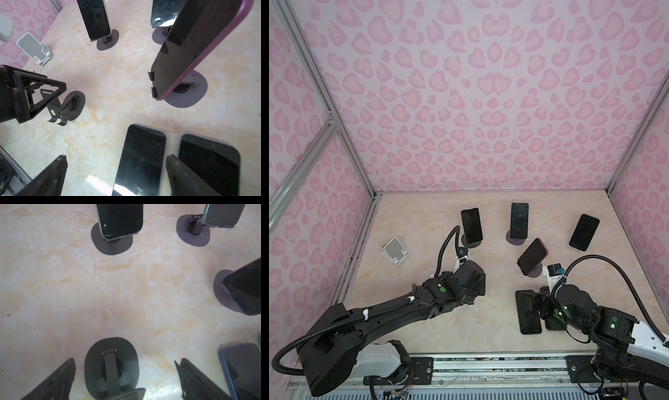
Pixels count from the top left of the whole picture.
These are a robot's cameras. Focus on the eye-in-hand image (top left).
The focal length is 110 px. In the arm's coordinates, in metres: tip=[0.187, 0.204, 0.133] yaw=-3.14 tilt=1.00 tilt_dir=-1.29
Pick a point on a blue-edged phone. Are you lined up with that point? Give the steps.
Blue-edged phone: pixel (141, 158)
Spot straight below the gripper: (141, 159)
Gap right in the picture ≈ 0.000 m
Gap up in the picture ≈ 0.002 m
Picture right, in the arm's axes = (cos(yaw), sin(yaw)) = (cos(-3.14), sin(-3.14)) = (-1.000, -0.002)
Picture up, in the arm's axes = (-sin(yaw), cos(yaw)) = (0.002, -1.000)
Move = gap right · picture right + gap up · picture up = 0.000 · (-1.000, -0.002) + 0.002 · (0.002, -1.000) = (0.000, -0.002) m
Target = tip + move = (0.187, 0.204) + (0.000, -0.002) = (0.187, 0.202) m
Length of the move = √(0.000² + (-0.002)²) = 0.002 m
Lined up (within 0.02 m)? 0.002 < 0.02, so yes
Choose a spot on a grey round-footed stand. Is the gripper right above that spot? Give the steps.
Grey round-footed stand: pixel (197, 97)
Spot straight below the gripper: (141, 159)
Gap right in the picture ≈ 0.113 m
Gap up in the picture ≈ 0.095 m
Picture right, in the arm's axes = (cos(yaw), sin(yaw)) = (cos(-3.14), sin(-3.14)) = (-1.000, -0.002)
Picture up, in the arm's axes = (-sin(yaw), cos(yaw)) = (0.002, -1.000)
Move = gap right · picture right + gap up · picture up = 0.113 · (-1.000, -0.002) + 0.095 · (0.002, -1.000) = (-0.113, -0.095) m
Target = tip + move = (0.187, 0.204) + (-0.113, -0.095) = (0.074, 0.109) m
Length of the move = √((-0.113)² + (-0.095)²) = 0.148 m
Lined up (within 0.02 m)? 0.148 ≥ 0.02, so no
